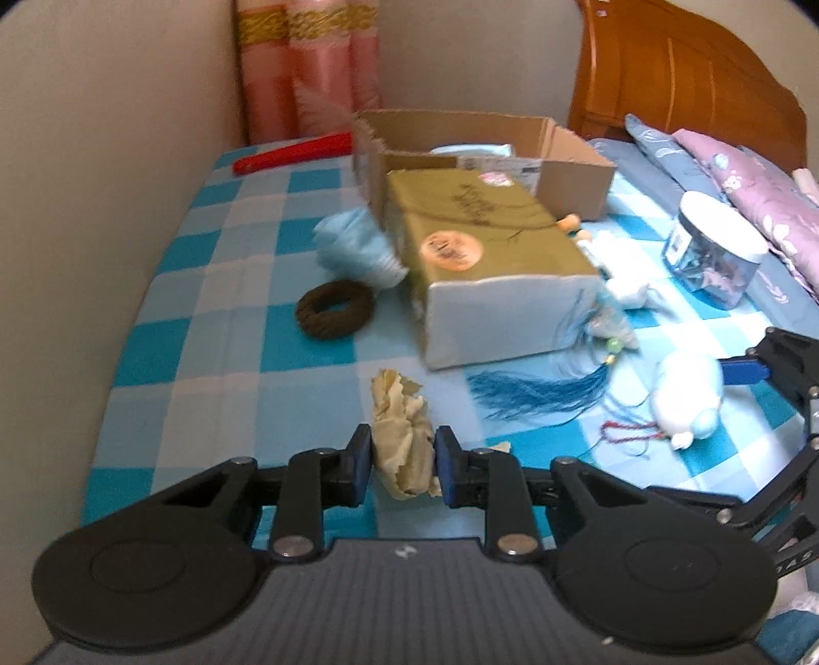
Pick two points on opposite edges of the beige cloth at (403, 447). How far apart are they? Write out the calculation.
Real span ≈ 5.2 cm
Endpoints: (393, 369), (410, 498)
Apparent span = √((410 - 393)² + (498 - 369)²) = 130 px
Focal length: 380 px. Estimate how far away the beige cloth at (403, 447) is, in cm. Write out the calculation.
Depth = focal length · real span / apparent span = 380 · 5.2 / 130 = 15.2 cm
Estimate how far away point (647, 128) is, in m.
0.871
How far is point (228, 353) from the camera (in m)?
0.213
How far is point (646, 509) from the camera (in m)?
0.063
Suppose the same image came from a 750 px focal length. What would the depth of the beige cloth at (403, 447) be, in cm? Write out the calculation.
Depth = focal length · real span / apparent span = 750 · 5.2 / 130 = 30.0 cm
